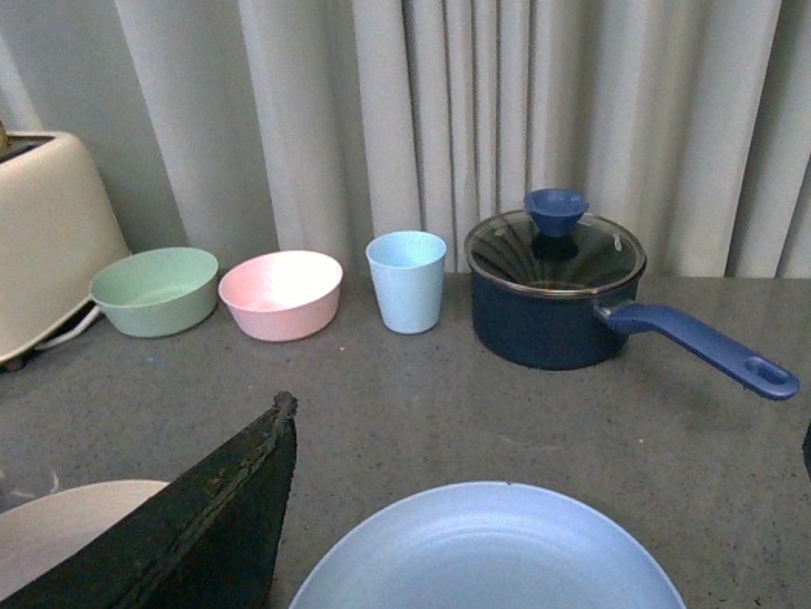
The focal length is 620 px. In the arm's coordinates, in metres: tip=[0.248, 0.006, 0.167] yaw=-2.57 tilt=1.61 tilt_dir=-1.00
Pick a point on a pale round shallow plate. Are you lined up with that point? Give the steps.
Pale round shallow plate: at (479, 564)
Where the gripper would land if lowered straight down: below the picture
Error right in the picture: about -0.025 m
Error up in the picture: about 0.178 m
Picture right, in the arm's axes = (cos(yaw), sin(yaw)) = (cos(-2.57), sin(-2.57)) = (-0.841, -0.541)
Picture up, in the arm's axes = (-sin(yaw), cos(yaw)) = (0.541, -0.841)
Move = error right * picture right + error up * picture up = -0.025 * (-0.841, -0.541) + 0.178 * (0.541, -0.841) = (0.117, -0.136) m
Goal = tip + move = (0.248, 0.006) + (0.117, -0.136) = (0.365, -0.130) m
Length of the move = sqrt(0.117^2 + (-0.136)^2) = 0.179 m
Lined up (within 0.02 m)? 0.179 >= 0.02, so no
